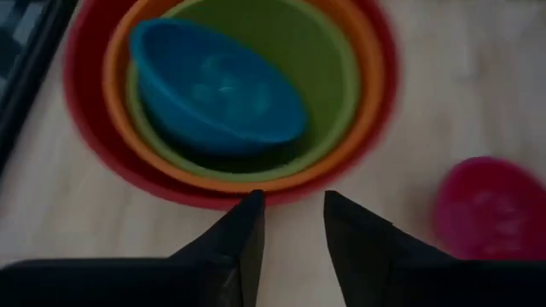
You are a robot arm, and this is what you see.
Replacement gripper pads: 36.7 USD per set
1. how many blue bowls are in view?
Just one
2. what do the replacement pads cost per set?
36.7 USD
3. From the camera's point of view, is the blue bowl at (x=217, y=85) or the orange bowl at (x=367, y=94) farther away? Return JSON.
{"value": "blue bowl"}
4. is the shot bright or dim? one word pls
Dim
5. distance from camera to point (x=188, y=191)? In mm, please. Return JSON.
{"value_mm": 179}
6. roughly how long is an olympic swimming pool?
50 metres
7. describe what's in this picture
A black gripper is over a light wood-look surface with a nest of colourful bowls and a separate pink rounded item at the right.
8. camera to the green bowl at (x=316, y=59) distance pls
In mm, please. Return JSON.
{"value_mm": 254}
